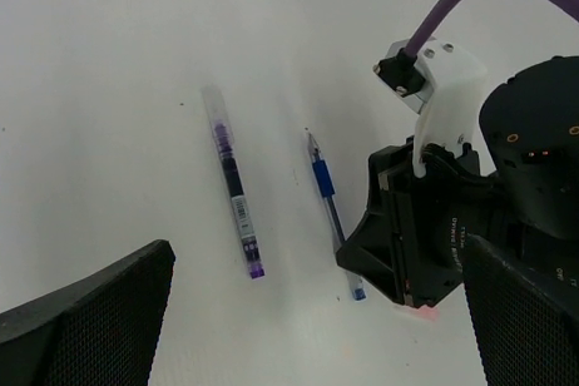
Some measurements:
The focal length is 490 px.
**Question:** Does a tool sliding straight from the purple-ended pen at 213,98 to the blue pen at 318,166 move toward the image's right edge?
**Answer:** yes

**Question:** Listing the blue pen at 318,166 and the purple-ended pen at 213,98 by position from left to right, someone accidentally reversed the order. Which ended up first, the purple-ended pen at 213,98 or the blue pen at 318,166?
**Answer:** the blue pen

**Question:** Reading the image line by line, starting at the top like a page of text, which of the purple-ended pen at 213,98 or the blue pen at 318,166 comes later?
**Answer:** the blue pen

